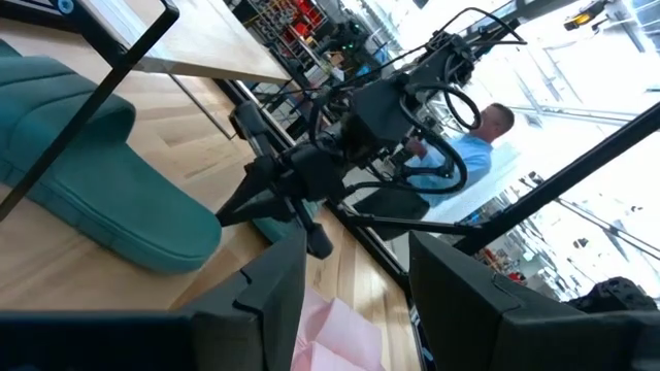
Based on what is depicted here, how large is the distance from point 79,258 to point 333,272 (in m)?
0.365

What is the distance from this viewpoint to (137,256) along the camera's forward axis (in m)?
0.240

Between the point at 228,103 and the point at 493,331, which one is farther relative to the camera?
the point at 228,103

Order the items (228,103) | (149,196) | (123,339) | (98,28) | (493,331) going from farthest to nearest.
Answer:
(228,103), (149,196), (98,28), (493,331), (123,339)

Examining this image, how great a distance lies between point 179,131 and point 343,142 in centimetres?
23.1

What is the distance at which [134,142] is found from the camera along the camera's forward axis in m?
0.340

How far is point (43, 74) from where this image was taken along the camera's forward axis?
22.8cm

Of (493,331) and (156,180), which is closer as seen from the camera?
(493,331)

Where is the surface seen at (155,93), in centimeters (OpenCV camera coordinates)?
(-23.6, -12.6, 44.1)

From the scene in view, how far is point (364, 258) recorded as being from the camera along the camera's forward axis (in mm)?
703

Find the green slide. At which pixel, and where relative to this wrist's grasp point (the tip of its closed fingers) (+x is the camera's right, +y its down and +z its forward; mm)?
(98,180), offset (-183, -24, 135)

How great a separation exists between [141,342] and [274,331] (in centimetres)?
3.3

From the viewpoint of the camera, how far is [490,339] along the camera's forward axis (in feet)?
0.202

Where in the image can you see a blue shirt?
(473, 162)

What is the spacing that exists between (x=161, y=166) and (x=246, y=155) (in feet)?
0.690

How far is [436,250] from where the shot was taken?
3.41 inches

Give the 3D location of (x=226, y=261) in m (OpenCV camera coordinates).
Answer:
(-0.107, 0.074, 0.336)

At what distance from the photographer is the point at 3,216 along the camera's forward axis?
7.49 inches

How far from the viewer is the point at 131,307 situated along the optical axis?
22.3 cm
